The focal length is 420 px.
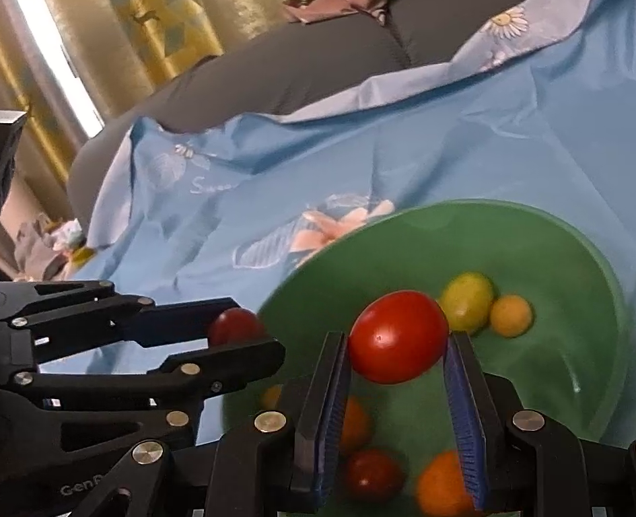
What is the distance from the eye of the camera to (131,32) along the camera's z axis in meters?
0.991

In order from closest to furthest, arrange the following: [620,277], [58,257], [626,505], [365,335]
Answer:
[626,505] → [365,335] → [620,277] → [58,257]

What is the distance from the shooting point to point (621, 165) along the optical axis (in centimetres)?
29.7

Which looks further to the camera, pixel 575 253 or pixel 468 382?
pixel 575 253

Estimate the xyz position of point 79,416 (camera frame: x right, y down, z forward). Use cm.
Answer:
(-7.3, 4.6, 10.2)

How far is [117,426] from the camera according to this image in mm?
105

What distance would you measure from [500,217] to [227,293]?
0.299 m

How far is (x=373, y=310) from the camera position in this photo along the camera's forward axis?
0.116 metres

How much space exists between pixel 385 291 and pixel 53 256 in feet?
2.796

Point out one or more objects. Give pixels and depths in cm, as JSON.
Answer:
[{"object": "bowl", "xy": [574, 259], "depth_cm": 17.7}, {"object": "bright red tomato", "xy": [398, 336], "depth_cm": 10.9}]

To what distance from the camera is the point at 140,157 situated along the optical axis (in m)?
0.704

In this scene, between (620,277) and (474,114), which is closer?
(620,277)

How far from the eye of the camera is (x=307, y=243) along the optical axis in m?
0.383

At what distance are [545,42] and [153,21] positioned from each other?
0.979 m

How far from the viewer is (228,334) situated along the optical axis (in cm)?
17.5

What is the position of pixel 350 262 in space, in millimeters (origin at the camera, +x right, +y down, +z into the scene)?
(22, 3, 277)

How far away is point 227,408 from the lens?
20.5 centimetres

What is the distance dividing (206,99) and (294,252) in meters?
0.431
